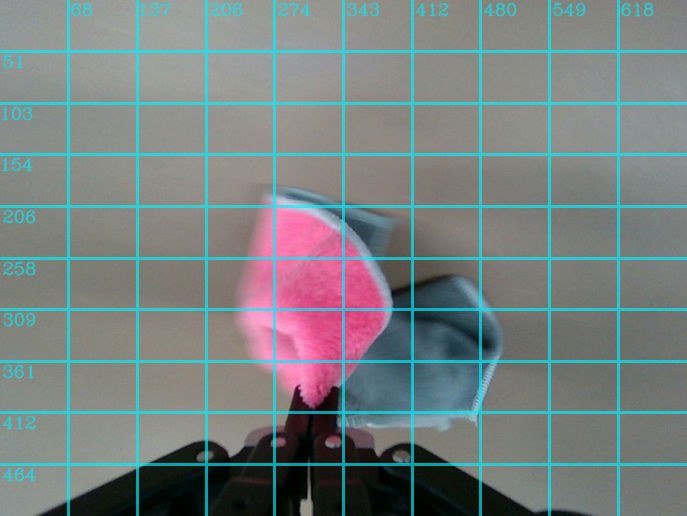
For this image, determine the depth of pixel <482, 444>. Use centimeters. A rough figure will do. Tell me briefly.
Estimated at 30 centimetres.
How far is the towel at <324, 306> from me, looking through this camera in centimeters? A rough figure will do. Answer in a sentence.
It's 17 centimetres away.
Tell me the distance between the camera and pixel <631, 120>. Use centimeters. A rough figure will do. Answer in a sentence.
Its depth is about 22 centimetres.
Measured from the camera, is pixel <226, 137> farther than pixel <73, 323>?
Nope.
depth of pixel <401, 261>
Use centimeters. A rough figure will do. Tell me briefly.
Roughly 26 centimetres from the viewpoint.
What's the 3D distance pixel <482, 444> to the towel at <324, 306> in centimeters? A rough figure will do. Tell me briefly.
approx 20 centimetres
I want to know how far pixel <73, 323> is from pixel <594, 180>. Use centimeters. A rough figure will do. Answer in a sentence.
That's roughly 35 centimetres.
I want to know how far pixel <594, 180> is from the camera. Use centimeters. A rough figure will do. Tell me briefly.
23 centimetres from the camera.
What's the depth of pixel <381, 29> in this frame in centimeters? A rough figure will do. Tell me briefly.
Around 21 centimetres.
